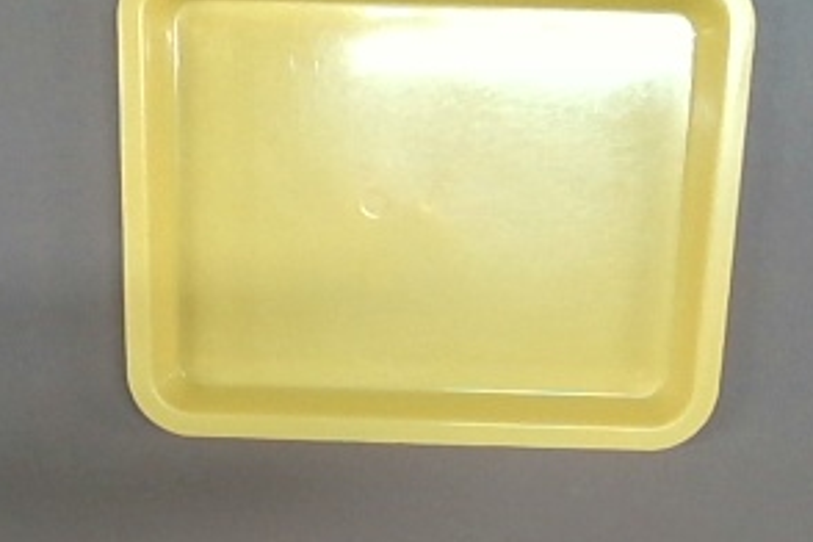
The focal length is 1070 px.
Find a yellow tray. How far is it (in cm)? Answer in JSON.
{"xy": [435, 178], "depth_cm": 60.1}
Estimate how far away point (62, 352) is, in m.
0.63
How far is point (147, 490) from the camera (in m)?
0.65
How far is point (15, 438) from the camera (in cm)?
64.6
